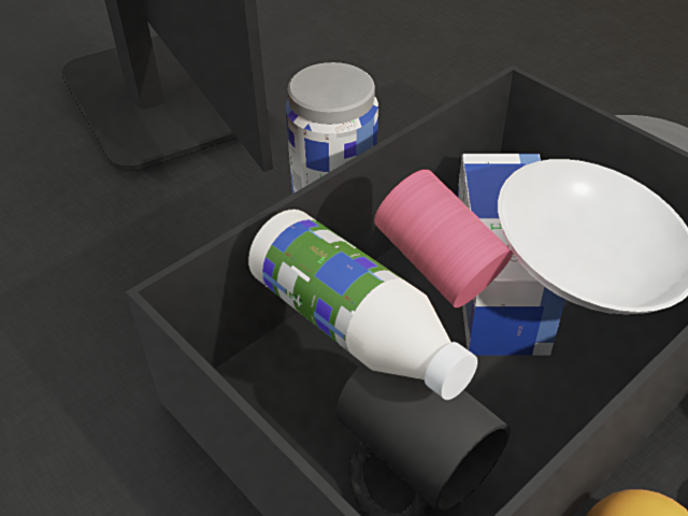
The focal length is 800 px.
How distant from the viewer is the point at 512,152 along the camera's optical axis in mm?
722

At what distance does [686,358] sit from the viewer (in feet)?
1.636

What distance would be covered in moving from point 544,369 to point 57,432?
358 millimetres

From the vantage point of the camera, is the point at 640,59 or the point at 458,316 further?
the point at 640,59

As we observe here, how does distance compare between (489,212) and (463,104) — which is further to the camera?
(463,104)

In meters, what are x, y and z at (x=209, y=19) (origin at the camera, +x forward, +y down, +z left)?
(0.595, -0.178, 0.101)

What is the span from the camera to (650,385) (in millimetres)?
464

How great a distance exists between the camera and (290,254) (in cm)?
50.2

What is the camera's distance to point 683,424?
0.564 m

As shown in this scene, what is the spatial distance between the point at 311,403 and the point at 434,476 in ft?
0.465

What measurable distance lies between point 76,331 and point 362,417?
26.8cm

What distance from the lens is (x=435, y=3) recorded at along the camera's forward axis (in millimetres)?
999

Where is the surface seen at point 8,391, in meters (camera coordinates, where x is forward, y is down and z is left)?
(0.594, 0.100, 0.250)

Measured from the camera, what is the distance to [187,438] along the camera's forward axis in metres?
0.563

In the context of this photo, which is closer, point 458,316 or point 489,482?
point 489,482

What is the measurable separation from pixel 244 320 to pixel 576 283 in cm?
24.1

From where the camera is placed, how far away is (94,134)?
2.680 feet
